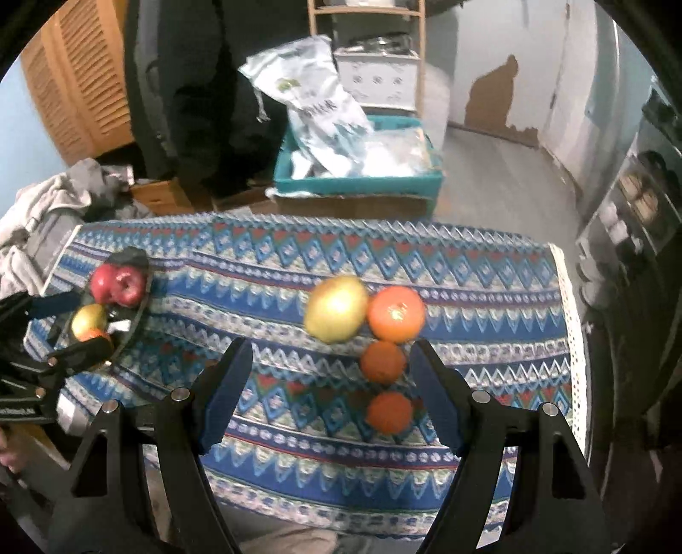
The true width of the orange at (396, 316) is six centimetres.
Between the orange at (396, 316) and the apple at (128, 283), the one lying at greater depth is the apple.
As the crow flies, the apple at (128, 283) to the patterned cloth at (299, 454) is thirty-five centimetres.
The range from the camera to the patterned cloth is twenty-three centimetres.
